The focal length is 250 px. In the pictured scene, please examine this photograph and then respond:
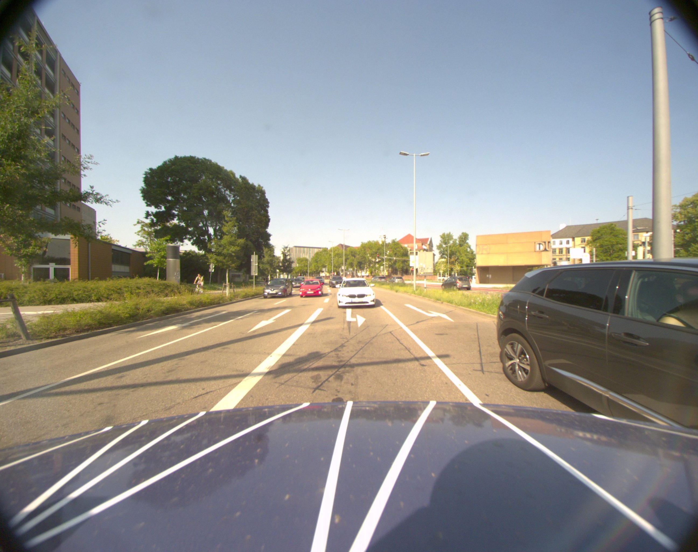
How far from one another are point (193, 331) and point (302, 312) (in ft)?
15.2

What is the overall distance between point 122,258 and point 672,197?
40426 millimetres

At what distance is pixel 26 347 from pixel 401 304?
528 inches

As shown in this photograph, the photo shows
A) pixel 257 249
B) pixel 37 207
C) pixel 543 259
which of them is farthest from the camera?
pixel 257 249

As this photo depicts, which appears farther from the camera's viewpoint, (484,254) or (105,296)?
(484,254)

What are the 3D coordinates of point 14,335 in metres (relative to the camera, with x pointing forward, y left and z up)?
(6.51, 8.93, -1.50)

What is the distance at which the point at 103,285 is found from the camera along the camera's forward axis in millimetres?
15508

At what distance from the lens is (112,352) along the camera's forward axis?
5959 millimetres

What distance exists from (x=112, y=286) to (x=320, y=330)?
54.8ft

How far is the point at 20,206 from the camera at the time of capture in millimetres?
5959

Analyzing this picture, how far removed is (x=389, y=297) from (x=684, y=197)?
276ft

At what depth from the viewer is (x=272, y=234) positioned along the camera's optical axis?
40225 millimetres

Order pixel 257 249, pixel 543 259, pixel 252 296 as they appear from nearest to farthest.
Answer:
1. pixel 252 296
2. pixel 543 259
3. pixel 257 249

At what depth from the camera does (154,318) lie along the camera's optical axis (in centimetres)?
976

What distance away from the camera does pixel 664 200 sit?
16.8 ft

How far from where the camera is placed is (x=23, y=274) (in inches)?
712

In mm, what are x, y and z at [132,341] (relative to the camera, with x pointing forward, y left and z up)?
(7046, 6251, -1791)

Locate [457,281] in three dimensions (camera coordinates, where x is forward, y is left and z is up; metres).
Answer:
(24.83, -10.80, -0.24)

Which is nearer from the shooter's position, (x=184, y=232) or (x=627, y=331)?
(x=627, y=331)

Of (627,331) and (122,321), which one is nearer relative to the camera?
(627,331)

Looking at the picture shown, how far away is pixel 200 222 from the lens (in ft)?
106

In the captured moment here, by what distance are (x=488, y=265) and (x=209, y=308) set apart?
122 ft

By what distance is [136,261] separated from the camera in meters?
32.2
